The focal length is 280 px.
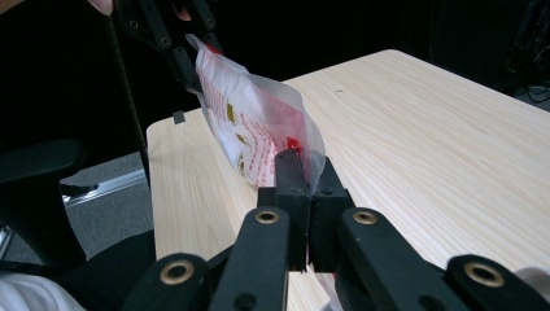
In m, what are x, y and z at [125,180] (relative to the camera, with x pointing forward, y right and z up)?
(1.329, -0.707, -0.122)

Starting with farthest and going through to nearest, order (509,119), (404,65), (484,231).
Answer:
(404,65) > (509,119) > (484,231)

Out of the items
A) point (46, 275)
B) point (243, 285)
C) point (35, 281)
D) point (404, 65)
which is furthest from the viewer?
point (404, 65)

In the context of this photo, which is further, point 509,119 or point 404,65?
point 404,65

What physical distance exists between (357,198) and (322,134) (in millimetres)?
145

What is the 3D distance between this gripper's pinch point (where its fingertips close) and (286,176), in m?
0.02

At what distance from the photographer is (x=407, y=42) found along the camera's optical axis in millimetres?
1404

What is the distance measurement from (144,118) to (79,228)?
1.752 ft

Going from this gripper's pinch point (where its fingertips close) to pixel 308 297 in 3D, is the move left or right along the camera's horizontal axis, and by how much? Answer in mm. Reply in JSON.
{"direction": "right", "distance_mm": 24}

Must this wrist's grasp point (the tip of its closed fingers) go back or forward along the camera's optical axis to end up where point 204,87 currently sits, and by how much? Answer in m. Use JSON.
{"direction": "forward", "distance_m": 0.097}

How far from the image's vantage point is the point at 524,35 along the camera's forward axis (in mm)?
1318

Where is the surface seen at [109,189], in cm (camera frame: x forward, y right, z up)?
(130.7, -76.9, -16.2)

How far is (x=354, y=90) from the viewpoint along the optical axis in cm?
55.6

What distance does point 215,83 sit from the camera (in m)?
0.18

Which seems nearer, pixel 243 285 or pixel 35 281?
pixel 243 285

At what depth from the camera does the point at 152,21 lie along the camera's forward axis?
0.20 m

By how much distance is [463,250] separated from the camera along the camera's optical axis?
28.6cm

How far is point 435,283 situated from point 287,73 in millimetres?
1395

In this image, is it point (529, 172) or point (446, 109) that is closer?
point (529, 172)

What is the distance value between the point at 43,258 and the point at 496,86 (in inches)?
71.74

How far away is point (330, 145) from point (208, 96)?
27.2 centimetres

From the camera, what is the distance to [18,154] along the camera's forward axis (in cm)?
41.4

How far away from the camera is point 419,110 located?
0.48 metres

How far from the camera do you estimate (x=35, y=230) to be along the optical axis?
442mm

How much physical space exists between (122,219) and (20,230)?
2.621 ft

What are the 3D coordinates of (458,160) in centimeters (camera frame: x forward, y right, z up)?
(37.9, 24.9, -0.7)

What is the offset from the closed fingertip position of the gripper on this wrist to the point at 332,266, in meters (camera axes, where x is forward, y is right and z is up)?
(-0.029, 0.008, -0.026)
